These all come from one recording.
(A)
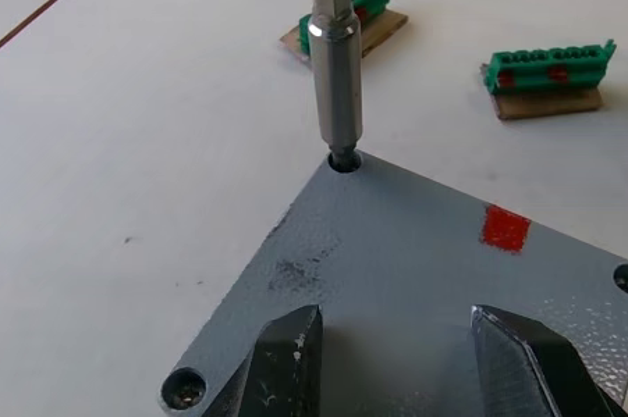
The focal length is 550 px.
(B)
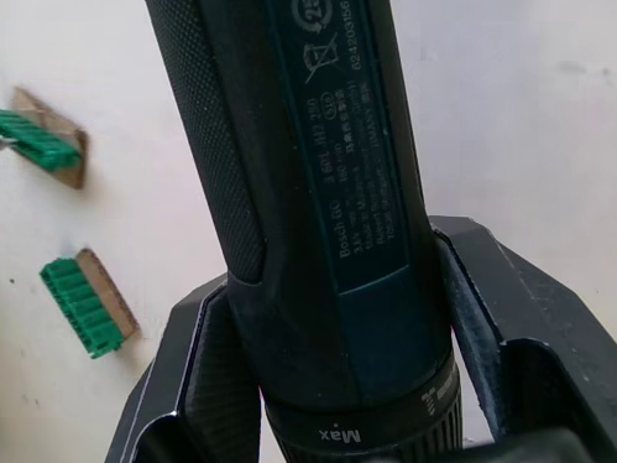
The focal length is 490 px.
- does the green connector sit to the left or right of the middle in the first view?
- right
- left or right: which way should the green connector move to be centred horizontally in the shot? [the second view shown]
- right
